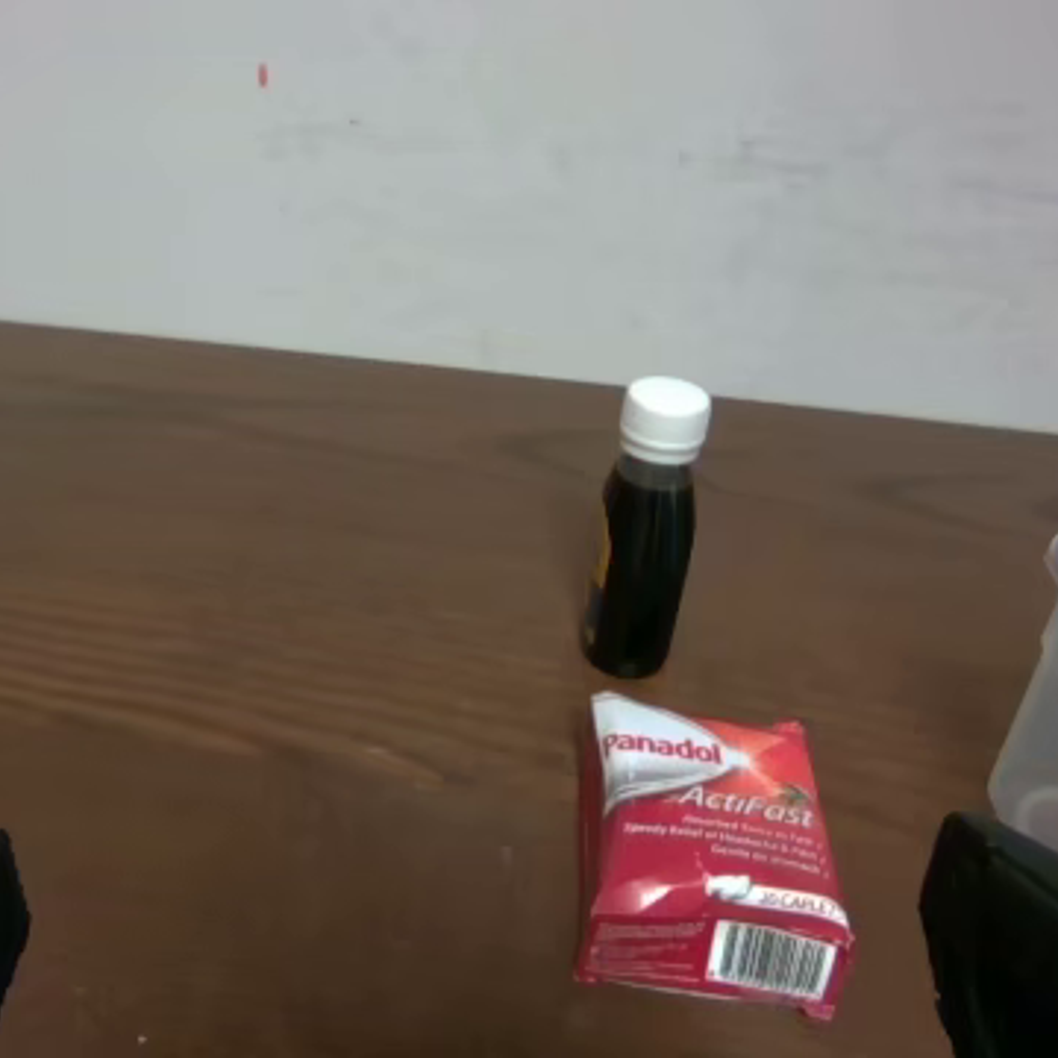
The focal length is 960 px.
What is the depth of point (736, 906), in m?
0.249
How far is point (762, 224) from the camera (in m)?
0.528
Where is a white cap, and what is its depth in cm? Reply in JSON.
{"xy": [668, 407], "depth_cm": 31.9}
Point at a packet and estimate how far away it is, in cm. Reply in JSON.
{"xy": [709, 865], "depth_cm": 25.4}
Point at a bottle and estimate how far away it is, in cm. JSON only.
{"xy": [636, 586], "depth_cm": 34.7}
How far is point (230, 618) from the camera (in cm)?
39.1
